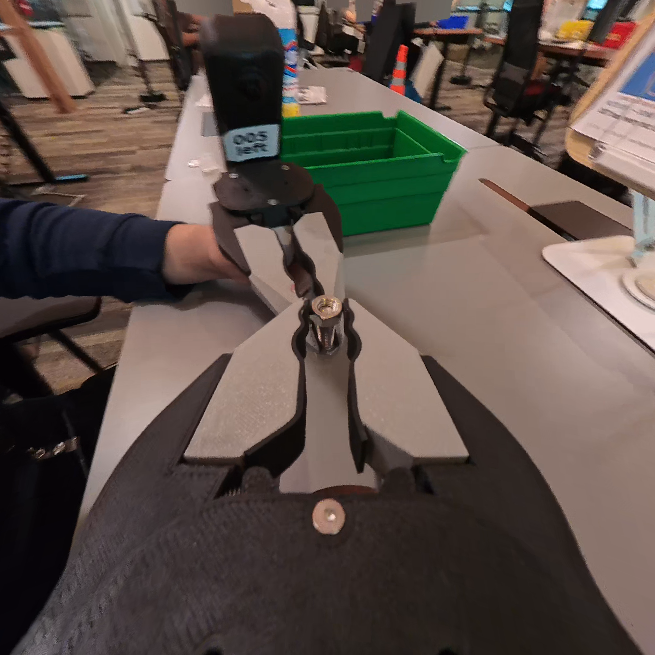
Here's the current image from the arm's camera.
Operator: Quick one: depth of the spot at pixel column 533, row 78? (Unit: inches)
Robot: 82.8in
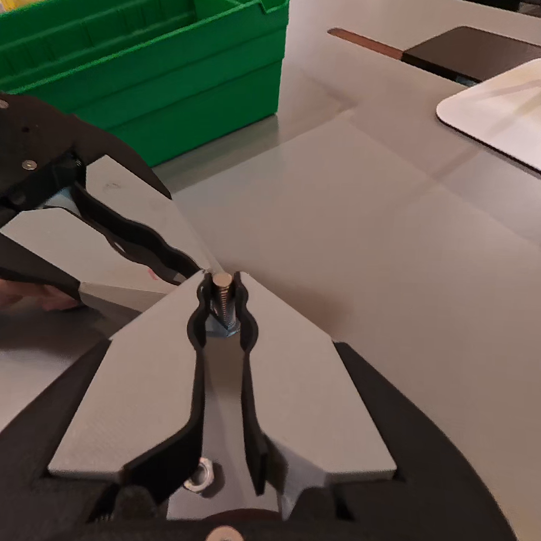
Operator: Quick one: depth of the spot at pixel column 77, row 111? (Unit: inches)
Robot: 10.6in
